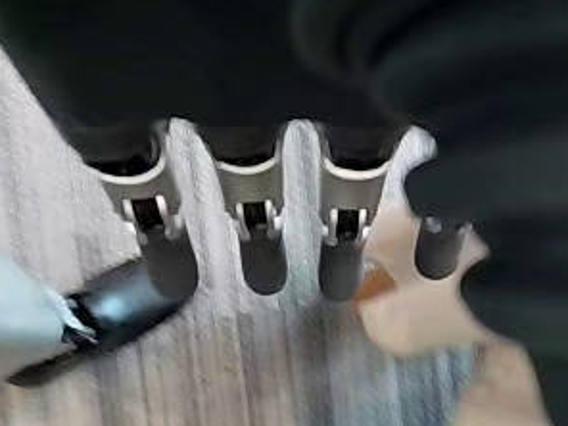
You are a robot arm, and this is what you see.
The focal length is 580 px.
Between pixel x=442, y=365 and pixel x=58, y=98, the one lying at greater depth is pixel x=442, y=365.
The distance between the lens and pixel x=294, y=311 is 55.4 cm.
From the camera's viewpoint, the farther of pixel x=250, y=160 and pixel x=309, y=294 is pixel x=309, y=294.
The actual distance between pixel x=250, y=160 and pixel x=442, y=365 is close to 48.4 cm.
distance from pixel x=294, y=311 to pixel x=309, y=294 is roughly 2.3 cm
